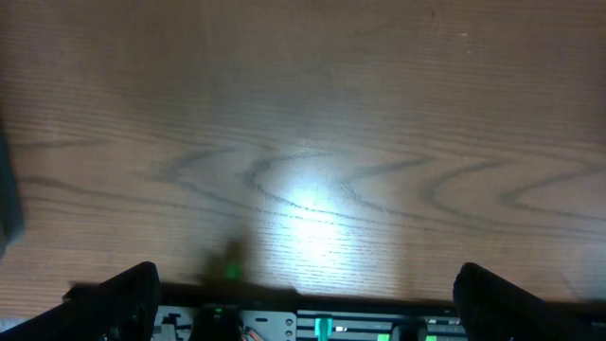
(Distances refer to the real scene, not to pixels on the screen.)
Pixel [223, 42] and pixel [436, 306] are 422 millimeters apart.
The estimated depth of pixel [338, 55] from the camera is 308 millimeters.
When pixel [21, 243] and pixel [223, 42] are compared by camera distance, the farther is pixel [21, 243].
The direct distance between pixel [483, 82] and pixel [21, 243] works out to 571 millimeters.
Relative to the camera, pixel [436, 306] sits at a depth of 417 millimeters.
